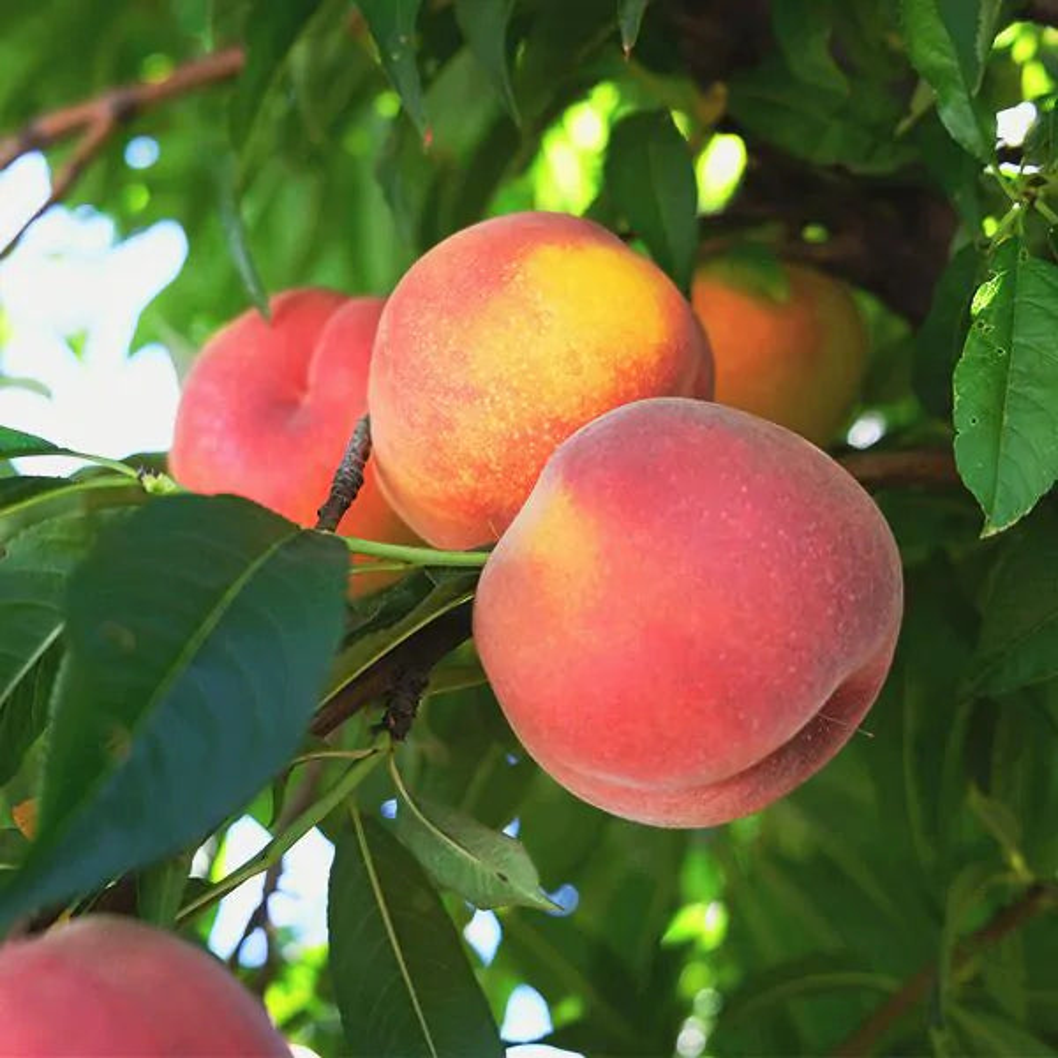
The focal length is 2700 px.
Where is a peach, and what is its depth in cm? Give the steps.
Location: (690, 614)
Edges: (559, 780), (817, 448)
Size in the image = √((817 - 559)² + (780 - 448)²) = 420 px
Actual size ≈ 7.0 cm
Depth = focal length × actual size / size in the image = 2700 × 7.0 / 420 = 45.0 cm
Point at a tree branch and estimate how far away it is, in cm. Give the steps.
Location: (960, 961)
Edges: (834, 1055), (1053, 886)
Size in the image = √((1053 - 834)² + (1055 - 886)²) = 277 px
Actual size ≈ 6.7 cm
Depth = focal length × actual size / size in the image = 2700 × 6.7 / 277 = 65.3 cm
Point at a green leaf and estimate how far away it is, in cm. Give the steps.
Location: (399, 958)
Edges: (353, 813), (439, 1057)
Size in the image = √((439 - 353)² + (1057 - 813)²) = 259 px
Actual size ≈ 4.8 cm
Depth = focal length × actual size / size in the image = 2700 × 4.8 / 259 = 50.0 cm
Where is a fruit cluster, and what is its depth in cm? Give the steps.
Location: (595, 494)
Edges: (288, 293), (880, 685)
Size in the image = √((880 - 288)² + (685 - 293)²) = 710 px
Actual size ≈ 12.6 cm
Depth = focal length × actual size / size in the image = 2700 × 12.6 / 710 = 47.9 cm
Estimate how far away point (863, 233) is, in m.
0.67
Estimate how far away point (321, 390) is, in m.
0.62
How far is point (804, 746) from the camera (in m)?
0.48
